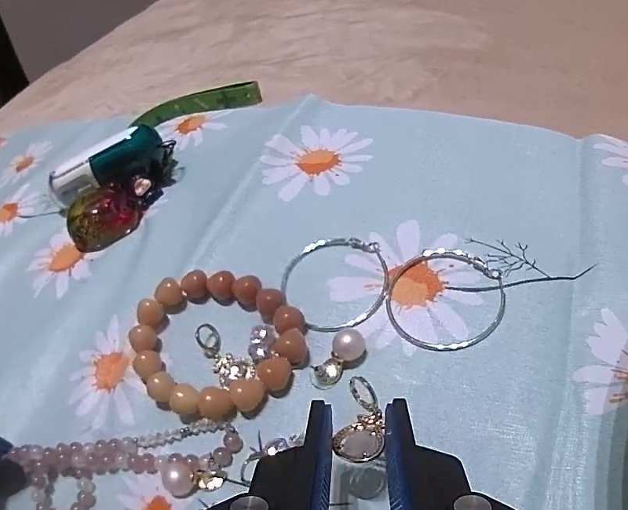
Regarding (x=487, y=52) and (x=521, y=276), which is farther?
(x=487, y=52)

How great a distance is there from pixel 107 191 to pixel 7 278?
8.5 cm

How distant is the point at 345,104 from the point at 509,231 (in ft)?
0.469

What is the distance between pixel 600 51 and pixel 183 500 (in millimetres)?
413

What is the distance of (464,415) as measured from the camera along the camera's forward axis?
0.476 ft

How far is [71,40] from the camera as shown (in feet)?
5.138

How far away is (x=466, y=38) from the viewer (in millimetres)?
356

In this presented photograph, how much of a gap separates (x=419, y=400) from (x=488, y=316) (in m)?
0.043

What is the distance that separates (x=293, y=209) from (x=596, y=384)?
15.3 centimetres

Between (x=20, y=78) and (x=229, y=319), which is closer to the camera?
(x=229, y=319)

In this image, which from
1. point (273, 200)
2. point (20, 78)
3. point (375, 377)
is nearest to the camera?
point (375, 377)

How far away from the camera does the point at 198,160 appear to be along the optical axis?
29.3 centimetres

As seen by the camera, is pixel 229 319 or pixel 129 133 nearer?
pixel 229 319

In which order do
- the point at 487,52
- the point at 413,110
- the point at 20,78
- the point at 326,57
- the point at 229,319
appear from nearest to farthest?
the point at 229,319
the point at 413,110
the point at 487,52
the point at 326,57
the point at 20,78

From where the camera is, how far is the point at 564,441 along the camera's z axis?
0.426 ft

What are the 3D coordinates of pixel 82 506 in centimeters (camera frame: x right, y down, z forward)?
(-8.7, 9.0, 14.5)

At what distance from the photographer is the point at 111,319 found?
210mm

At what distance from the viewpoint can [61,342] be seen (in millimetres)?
207

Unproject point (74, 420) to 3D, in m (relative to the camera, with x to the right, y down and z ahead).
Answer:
(-0.100, 0.066, 0.174)

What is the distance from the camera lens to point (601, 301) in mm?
162

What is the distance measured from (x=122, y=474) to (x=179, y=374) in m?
0.046

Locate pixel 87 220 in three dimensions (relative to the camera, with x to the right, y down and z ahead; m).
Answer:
(-0.129, -0.022, 0.253)

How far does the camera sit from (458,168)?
0.229 metres
